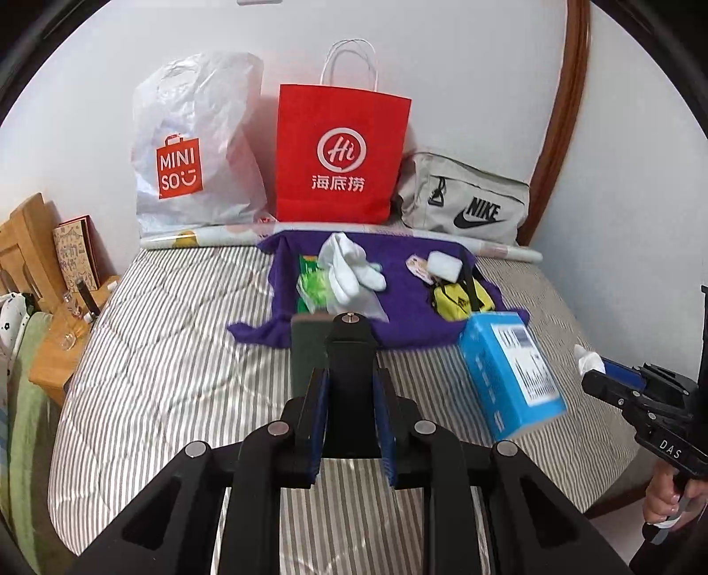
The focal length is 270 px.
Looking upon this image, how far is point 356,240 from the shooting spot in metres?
0.45

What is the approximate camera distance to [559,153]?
512 mm

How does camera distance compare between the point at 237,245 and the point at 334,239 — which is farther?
the point at 237,245

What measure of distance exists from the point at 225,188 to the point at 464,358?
441 millimetres

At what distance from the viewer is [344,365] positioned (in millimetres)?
133

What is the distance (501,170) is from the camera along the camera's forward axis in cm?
60.3

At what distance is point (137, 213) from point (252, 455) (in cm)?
53.6

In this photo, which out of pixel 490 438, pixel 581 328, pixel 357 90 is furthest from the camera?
pixel 581 328

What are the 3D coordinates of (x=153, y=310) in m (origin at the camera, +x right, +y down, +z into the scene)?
(-0.278, 0.005, 0.313)

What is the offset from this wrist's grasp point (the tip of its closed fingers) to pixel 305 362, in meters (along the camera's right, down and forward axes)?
(-0.038, 0.013, 0.100)

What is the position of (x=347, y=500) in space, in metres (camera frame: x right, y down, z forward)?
(-0.002, 0.173, 0.201)

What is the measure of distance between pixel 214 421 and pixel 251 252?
290 mm

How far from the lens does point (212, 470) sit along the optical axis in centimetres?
6.4

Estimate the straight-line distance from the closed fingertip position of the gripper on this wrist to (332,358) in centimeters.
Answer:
1.4

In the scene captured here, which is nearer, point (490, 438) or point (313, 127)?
point (490, 438)

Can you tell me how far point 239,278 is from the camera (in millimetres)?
385

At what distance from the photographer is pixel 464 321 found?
330mm

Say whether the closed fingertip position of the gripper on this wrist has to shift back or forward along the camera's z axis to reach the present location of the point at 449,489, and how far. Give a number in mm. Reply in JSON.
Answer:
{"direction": "back", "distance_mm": 77}

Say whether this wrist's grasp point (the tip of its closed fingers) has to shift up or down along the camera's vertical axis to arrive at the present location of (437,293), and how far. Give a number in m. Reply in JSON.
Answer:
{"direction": "up", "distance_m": 0.055}

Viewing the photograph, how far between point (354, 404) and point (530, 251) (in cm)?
65.5

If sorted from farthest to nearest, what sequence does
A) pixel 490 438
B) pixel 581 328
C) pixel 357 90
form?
pixel 581 328 > pixel 357 90 > pixel 490 438

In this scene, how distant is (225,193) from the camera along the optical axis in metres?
0.38

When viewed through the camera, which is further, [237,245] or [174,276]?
[237,245]

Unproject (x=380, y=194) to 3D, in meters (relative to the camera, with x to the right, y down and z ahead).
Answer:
(0.060, -0.220, 0.495)

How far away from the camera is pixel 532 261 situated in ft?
1.88

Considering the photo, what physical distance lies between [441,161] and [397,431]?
0.55 m

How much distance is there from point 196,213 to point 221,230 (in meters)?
0.06
